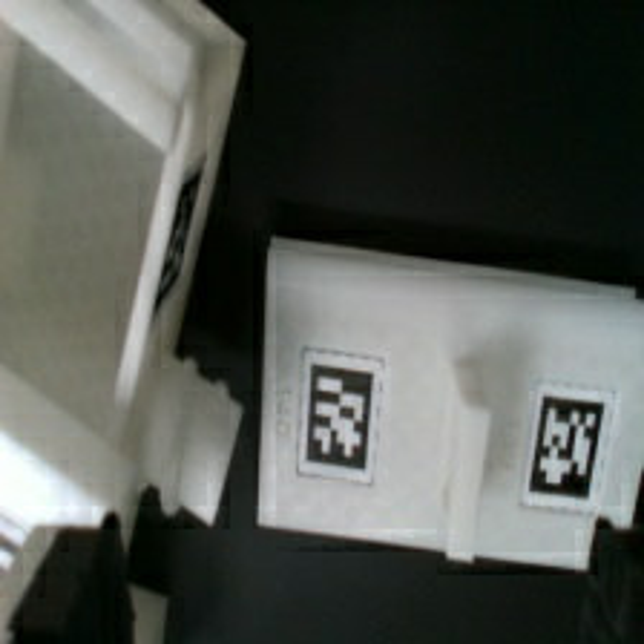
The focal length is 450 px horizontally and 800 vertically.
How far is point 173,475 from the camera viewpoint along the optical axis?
0.393 feet

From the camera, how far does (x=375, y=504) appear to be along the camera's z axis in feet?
0.496

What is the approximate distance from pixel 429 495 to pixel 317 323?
0.163ft

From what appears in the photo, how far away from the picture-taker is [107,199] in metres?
0.144

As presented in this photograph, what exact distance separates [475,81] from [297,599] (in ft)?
0.395

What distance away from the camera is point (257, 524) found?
167 millimetres

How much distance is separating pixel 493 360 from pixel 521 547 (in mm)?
40

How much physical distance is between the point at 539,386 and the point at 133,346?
0.119m

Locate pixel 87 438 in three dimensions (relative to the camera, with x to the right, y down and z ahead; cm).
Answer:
(-5.6, 1.6, 10.8)

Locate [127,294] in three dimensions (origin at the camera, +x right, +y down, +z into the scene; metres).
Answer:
(-0.065, -0.004, 0.149)

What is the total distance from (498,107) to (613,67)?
35 mm

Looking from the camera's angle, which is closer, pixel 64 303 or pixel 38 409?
pixel 38 409

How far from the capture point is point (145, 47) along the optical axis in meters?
0.089

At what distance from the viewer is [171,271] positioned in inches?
4.59

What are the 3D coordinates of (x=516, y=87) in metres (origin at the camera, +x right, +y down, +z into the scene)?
(0.058, -0.039, 0.139)

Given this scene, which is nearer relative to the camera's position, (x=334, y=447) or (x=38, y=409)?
(x=38, y=409)

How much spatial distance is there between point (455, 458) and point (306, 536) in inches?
2.44

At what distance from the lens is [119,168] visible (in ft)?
0.467

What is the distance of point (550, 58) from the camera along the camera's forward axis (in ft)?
0.452

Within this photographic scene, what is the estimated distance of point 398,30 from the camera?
0.448ft

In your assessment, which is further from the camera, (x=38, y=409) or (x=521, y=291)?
(x=521, y=291)
